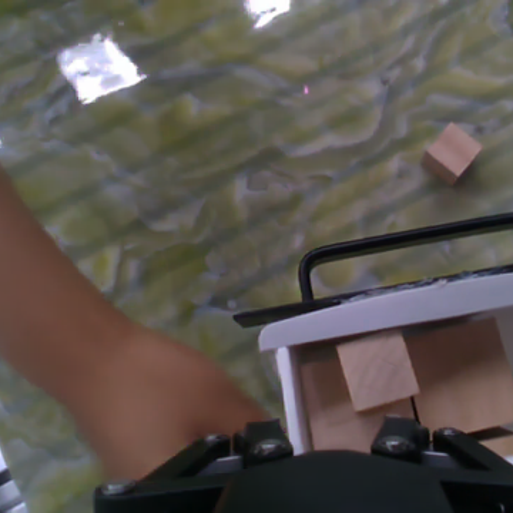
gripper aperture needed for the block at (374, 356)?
3.2 centimeters
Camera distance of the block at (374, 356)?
30.8 centimeters
